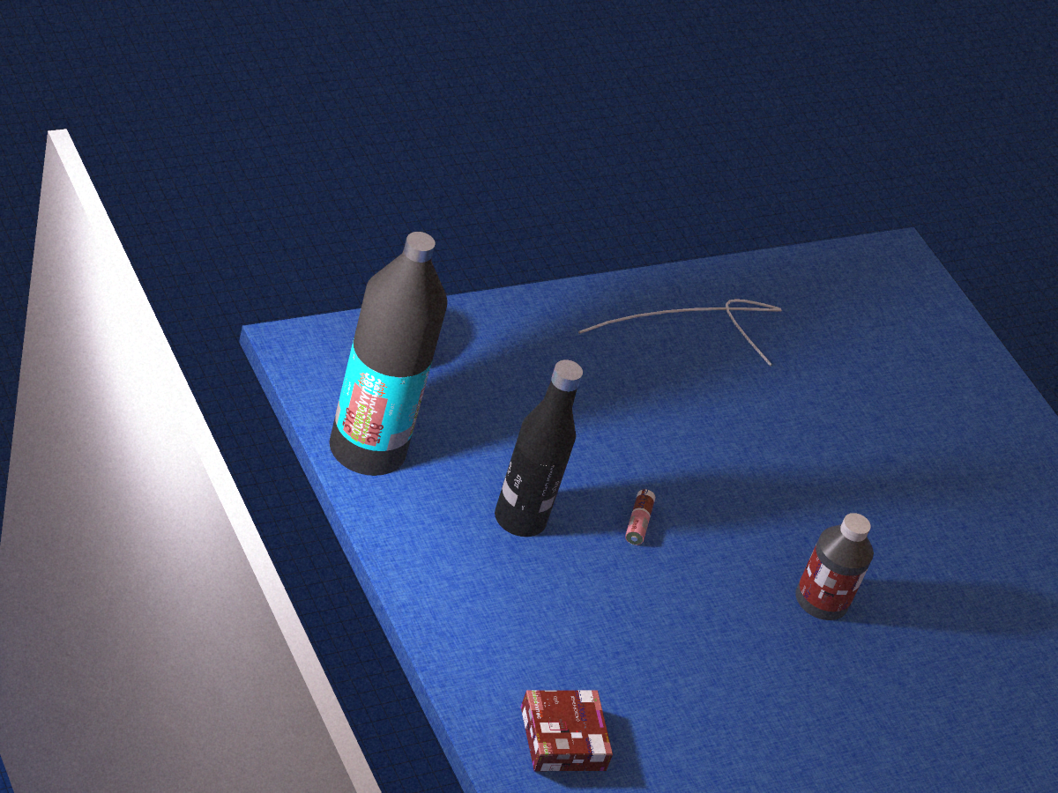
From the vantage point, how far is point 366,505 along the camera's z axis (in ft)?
8.97

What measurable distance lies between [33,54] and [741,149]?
1242mm

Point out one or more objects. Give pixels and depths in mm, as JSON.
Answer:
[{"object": "box", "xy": [566, 730], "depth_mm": 2535}]

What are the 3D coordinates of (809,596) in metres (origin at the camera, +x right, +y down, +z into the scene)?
(0.310, 0.221, 2.755)

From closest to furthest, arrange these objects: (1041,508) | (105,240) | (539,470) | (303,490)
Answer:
(105,240), (539,470), (1041,508), (303,490)

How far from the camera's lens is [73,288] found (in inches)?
101.33

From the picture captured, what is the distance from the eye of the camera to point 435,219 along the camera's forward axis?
4.11 m

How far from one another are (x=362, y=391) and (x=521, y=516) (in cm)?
22.3

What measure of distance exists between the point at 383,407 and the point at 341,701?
2.557ft

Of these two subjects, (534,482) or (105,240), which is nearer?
(105,240)

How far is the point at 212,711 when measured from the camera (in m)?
2.37

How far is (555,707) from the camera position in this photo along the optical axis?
2.55 metres

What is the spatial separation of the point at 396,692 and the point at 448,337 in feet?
2.12

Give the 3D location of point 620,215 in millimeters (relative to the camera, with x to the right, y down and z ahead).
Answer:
(155, -307, 4227)

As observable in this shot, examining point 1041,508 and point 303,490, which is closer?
point 1041,508

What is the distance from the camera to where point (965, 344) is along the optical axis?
3.16m

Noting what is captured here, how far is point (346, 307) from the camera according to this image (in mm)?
3912

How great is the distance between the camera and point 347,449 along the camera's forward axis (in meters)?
2.75
